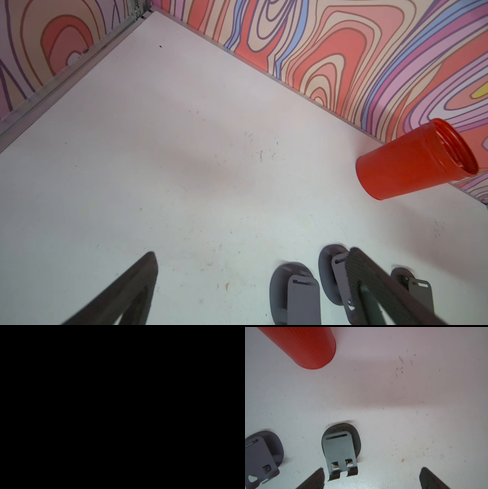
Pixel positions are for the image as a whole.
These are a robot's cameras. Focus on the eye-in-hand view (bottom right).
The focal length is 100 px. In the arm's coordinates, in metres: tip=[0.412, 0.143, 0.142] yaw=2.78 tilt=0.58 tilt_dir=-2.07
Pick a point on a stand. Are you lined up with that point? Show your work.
Stand: at (340, 449)
Spot straight below the gripper: (369, 447)
Gap right in the image ≈ -0.058 m
Gap up in the image ≈ 0.001 m
Image right, in the arm's axes = (cos(yaw), sin(yaw)) = (cos(2.78), sin(2.78)) = (-0.935, 0.354)
Image up, in the arm's axes = (-sin(yaw), cos(yaw)) = (-0.354, -0.935)
Move = gap right · image right + gap up · image up = -0.058 · (-0.935, 0.354) + 0.001 · (-0.354, -0.935) = (0.054, -0.021) m
New position = tip + move = (0.412, 0.143) + (0.054, -0.021) = (0.466, 0.122) m
Distance to move = √(0.054² + (-0.021)²) = 0.058 m
Lined up (within 0.02 m)? 0.058 ≥ 0.02, so no
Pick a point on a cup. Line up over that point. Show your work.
Cup: at (309, 347)
Spot straight below the gripper: (369, 447)
Gap right in the image ≈ -0.113 m
Gap up in the image ≈ 0.178 m
Image right, in the arm's axes = (cos(yaw), sin(yaw)) = (cos(2.78), sin(2.78)) = (-0.935, 0.354)
Image up, in the arm's axes = (-sin(yaw), cos(yaw)) = (-0.354, -0.935)
Move = gap right · image right + gap up · image up = -0.113 · (-0.935, 0.354) + 0.178 · (-0.354, -0.935) = (0.043, -0.206) m
New position = tip + move = (0.412, 0.143) + (0.043, -0.206) = (0.455, -0.063) m
Distance to move = √(0.043² + (-0.206)²) = 0.210 m
Lined up to begin with (within 0.02 m)? 0.210 ≥ 0.02, so no
